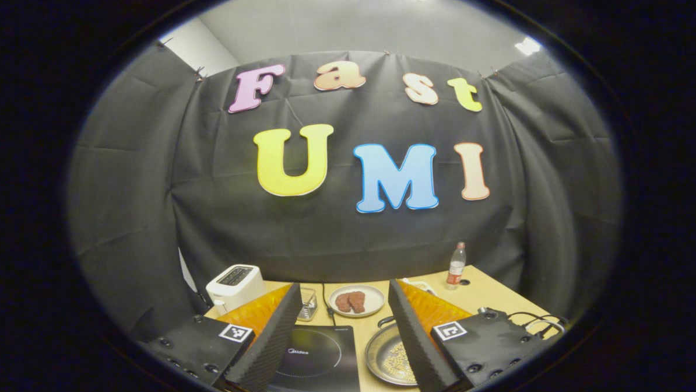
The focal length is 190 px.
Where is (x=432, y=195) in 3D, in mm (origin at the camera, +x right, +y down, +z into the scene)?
(372, -7, 764)

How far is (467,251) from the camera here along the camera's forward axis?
76.7 cm

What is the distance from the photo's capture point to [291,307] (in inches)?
4.23

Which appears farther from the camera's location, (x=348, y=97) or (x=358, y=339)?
(x=348, y=97)

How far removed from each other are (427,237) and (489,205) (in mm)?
423

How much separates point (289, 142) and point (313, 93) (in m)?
0.326

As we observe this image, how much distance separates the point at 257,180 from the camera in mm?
716

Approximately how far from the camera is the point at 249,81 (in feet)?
2.479

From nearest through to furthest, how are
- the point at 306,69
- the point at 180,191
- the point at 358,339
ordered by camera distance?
the point at 358,339 → the point at 180,191 → the point at 306,69

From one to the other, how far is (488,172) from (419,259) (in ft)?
2.113

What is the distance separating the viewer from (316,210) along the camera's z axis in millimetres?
741

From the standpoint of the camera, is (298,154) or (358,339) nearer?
(358,339)

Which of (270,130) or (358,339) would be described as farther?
(270,130)

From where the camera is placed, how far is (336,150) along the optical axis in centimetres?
75.8

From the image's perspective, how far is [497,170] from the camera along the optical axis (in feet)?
2.617

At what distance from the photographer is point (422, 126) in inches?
31.24

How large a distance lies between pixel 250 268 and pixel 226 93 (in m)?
1.035

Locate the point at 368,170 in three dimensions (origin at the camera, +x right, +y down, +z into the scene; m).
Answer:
(0.086, -0.121, 0.756)

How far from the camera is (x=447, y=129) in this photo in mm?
801

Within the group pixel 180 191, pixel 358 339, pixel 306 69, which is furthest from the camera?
pixel 306 69

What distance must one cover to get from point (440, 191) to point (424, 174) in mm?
115

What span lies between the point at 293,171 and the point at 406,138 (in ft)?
1.714

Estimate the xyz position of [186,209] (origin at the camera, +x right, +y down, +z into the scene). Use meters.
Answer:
(-0.809, 0.064, 0.669)
